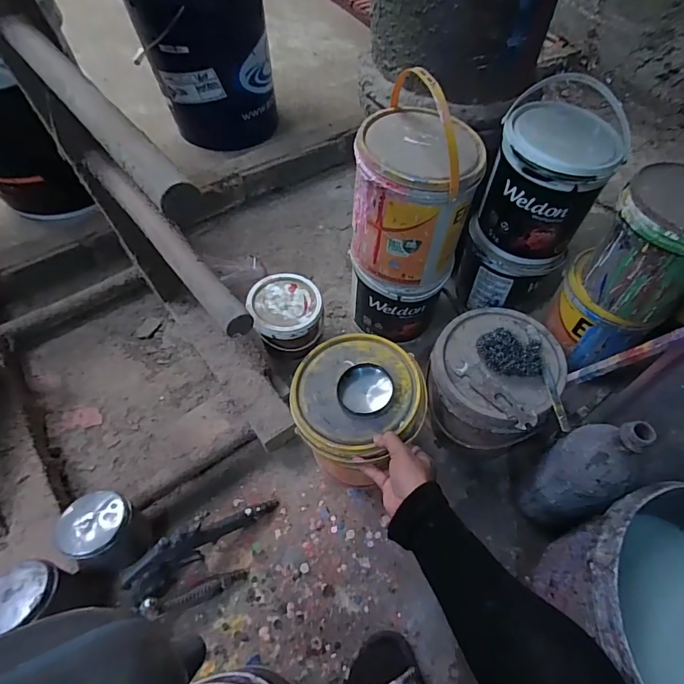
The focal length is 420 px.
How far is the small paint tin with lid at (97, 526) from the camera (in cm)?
54.4
